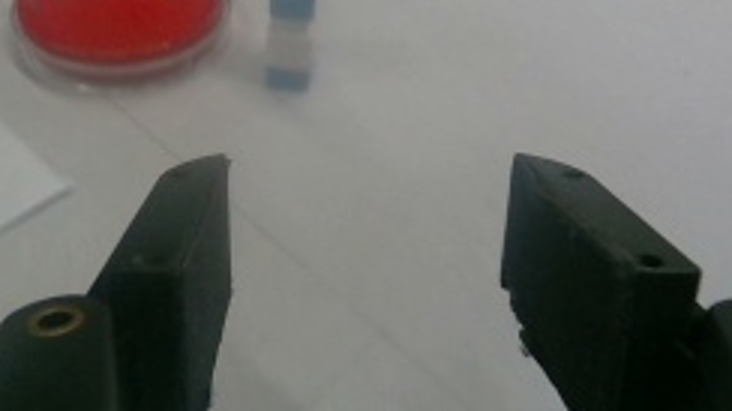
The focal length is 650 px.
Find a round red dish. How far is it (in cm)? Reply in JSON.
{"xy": [124, 4], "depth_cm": 24.4}
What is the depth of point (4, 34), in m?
0.247
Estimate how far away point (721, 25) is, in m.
0.289
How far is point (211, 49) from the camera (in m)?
0.249
